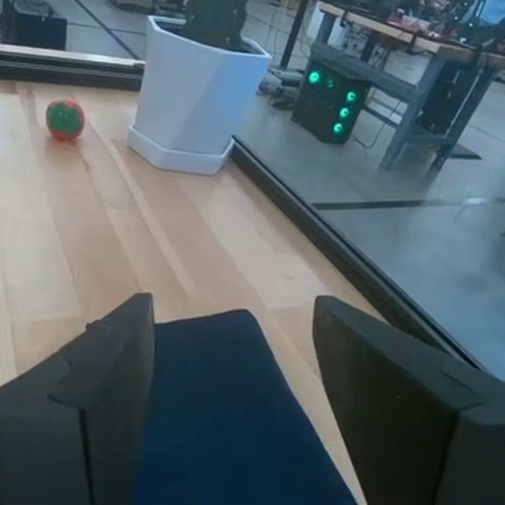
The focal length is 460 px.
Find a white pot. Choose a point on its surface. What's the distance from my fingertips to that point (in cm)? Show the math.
Where the fingertips would meet: at (230, 328), depth ≈ 10.9 cm
White pot: at (202, 79), depth ≈ 46.1 cm
Ahead = object depth − fingertip depth = 46.1 − 10.9 = 35.2 cm
Right of the fingertips ≈ 0.6 cm
Down from the fingertips ≈ -19.2 cm
Straight-line distance = √(ahead² + right² + down²) = √(35.2² + 0.6² + (-19.2)²) = 40.1 cm
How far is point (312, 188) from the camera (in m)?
2.57
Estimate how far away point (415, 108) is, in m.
2.93
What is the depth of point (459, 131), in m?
3.18
